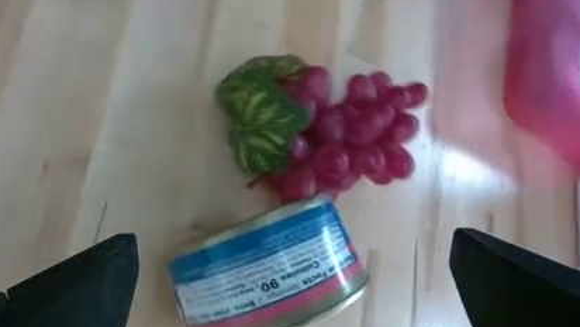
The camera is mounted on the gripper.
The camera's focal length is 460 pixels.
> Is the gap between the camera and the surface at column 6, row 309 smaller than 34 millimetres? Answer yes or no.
No.
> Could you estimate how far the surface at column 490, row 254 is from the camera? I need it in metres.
0.095 metres.
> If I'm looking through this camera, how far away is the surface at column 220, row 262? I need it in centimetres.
16.0 centimetres.
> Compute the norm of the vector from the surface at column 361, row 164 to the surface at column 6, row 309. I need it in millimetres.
202 millimetres.
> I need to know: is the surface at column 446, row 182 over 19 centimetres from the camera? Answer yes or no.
Yes.
